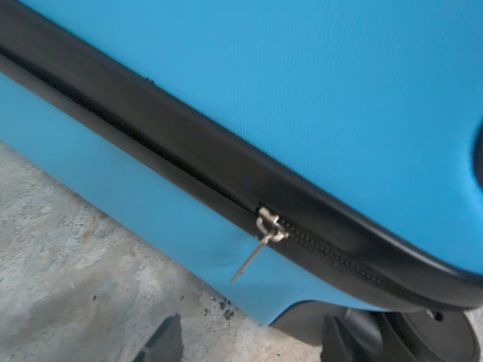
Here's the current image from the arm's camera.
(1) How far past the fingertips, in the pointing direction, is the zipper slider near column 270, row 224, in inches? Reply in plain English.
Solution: Counting only the direction the gripper points, the zipper slider near column 270, row 224 is ahead of the jaw tips by 0.3 inches.
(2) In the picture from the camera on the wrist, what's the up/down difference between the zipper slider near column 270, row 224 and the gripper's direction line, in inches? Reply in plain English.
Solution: The vertical component of the zipper slider near column 270, row 224's offset from the gripper axis, in the wrist image, is 1.3 inches up.
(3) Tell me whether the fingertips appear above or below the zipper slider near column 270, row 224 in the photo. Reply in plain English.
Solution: The fingertips appear below the zipper slider near column 270, row 224 in the photo.
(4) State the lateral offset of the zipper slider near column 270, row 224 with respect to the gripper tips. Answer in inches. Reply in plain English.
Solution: Lining my fingers up with the zipper slider near column 270, row 224 takes a sideways move of 0.2 inches right.
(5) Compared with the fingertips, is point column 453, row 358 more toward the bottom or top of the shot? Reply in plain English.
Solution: Point column 453, row 358 is nearer the bottom of the shot than the fingertips.
